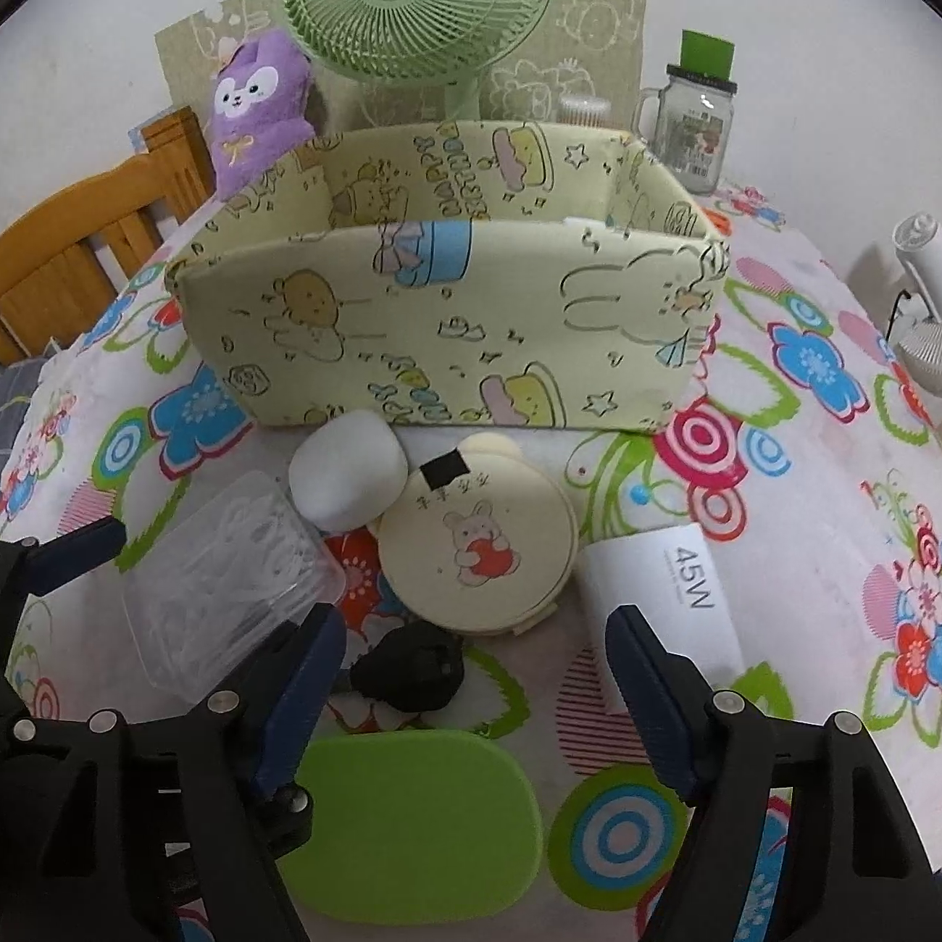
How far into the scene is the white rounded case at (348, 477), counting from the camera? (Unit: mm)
The white rounded case at (348, 477) is at a depth of 164 mm.

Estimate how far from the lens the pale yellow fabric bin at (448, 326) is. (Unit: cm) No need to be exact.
From the lens, the pale yellow fabric bin at (448, 326) is about 14 cm away.

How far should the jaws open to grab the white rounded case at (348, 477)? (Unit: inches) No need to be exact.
The white rounded case at (348, 477) measures 2 in across.

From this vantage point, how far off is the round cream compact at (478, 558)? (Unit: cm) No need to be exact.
Along the camera's viewing axis, the round cream compact at (478, 558) is 16 cm out.

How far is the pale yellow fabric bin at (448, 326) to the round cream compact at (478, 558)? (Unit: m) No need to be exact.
From the pale yellow fabric bin at (448, 326) to the round cream compact at (478, 558) it is 0.08 m.

